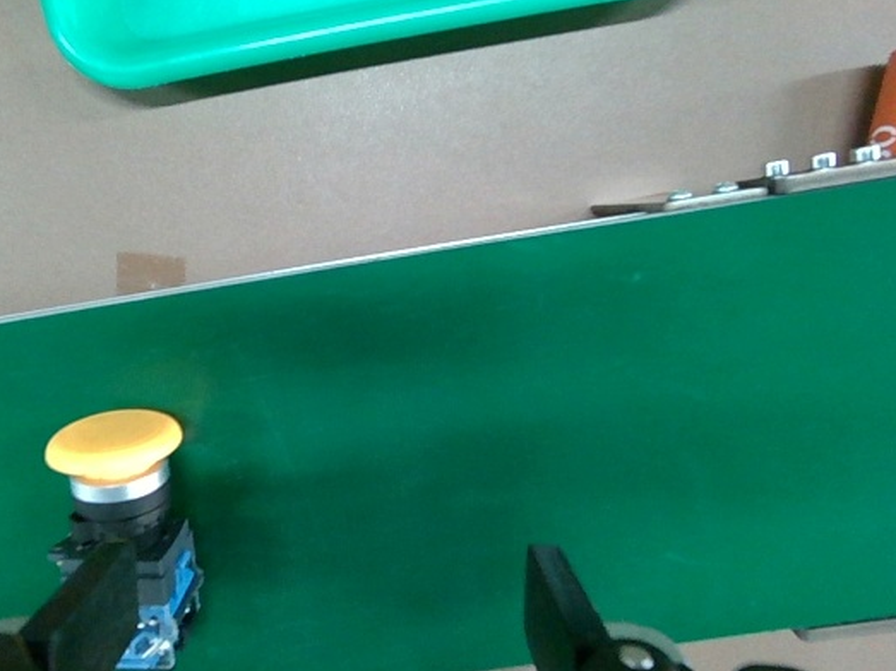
Prompt: Suppose the image is cut down the middle and the two halves trade places. Would the yellow button at pixel <115, 445> then sit in the left-hand half?
Response: no

Prompt: A hand reaching in from which edge of the photo is less likely to knock the yellow button at pixel <115, 445>, left or right?
Response: right

